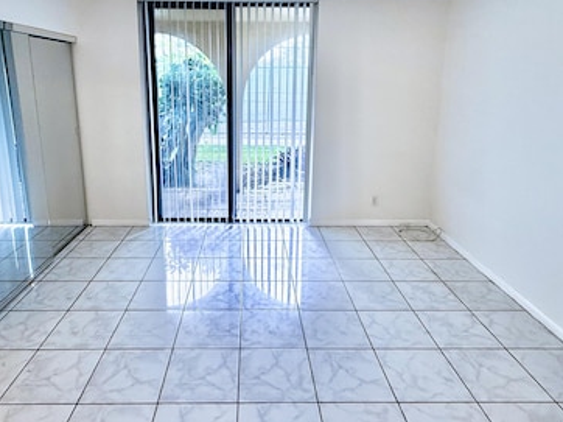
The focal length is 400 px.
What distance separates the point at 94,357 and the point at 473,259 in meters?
2.98

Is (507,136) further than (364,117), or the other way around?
(364,117)

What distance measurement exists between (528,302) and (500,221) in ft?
1.93

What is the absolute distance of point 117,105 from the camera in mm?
3724

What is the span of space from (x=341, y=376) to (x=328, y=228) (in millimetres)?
2159

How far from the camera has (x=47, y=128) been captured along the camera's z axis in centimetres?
317

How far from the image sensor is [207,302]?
9.34ft

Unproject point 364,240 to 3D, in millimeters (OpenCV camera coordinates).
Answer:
(795, 254, 3991)

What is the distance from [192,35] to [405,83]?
2170 millimetres

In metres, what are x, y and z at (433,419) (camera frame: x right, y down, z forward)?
(0.69, 0.94, 2.01)

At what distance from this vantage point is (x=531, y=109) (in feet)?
8.77

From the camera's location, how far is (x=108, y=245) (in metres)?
3.68

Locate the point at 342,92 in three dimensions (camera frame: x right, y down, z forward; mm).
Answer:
(602, -1201, 3877)

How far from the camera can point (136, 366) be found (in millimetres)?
2229

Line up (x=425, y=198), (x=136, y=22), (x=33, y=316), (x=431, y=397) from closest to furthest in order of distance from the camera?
(x=431, y=397) → (x=33, y=316) → (x=136, y=22) → (x=425, y=198)

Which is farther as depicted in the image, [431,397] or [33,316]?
[33,316]

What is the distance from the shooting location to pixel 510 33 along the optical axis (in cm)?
282

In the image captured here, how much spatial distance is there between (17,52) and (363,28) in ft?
9.81

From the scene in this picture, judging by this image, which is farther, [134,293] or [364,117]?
[364,117]

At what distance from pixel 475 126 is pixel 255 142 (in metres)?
2.00

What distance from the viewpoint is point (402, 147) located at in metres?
4.12

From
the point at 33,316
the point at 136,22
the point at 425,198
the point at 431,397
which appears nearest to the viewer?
the point at 431,397

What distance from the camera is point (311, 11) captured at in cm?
367
